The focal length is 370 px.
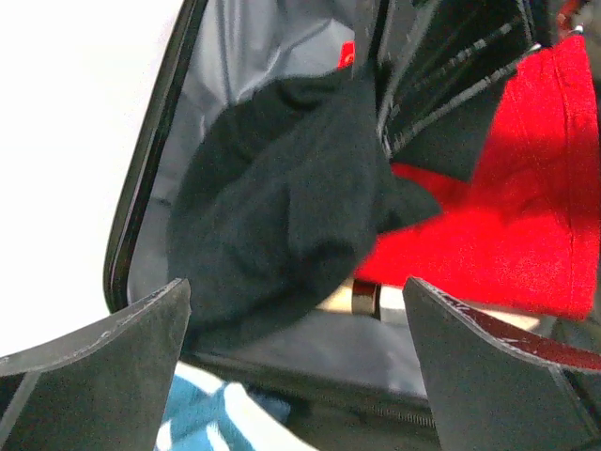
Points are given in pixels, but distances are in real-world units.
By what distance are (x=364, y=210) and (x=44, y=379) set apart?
11.6 cm

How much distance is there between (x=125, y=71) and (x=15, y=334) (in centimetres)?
27.7

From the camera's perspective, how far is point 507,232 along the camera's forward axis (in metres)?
0.278

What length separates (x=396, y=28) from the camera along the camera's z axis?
130 millimetres

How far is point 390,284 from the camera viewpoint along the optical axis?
0.296m

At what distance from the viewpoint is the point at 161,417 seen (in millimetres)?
112

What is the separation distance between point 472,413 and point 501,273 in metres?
0.213

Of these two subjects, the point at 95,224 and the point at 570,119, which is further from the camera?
the point at 95,224

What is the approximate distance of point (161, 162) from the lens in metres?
0.339

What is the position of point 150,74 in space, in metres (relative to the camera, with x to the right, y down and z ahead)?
(-0.162, -0.165, 0.398)

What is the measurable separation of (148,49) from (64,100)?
11.1cm

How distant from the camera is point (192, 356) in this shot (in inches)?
10.23

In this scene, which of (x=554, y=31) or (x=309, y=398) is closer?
(x=554, y=31)

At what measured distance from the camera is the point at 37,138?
31.8 cm

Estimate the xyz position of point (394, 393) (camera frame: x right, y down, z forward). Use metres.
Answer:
(0.060, 0.105, 0.232)

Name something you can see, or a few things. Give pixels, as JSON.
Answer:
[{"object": "dark band", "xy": [362, 299]}]

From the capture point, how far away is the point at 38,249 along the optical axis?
0.341 meters

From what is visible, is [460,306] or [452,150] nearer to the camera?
[460,306]
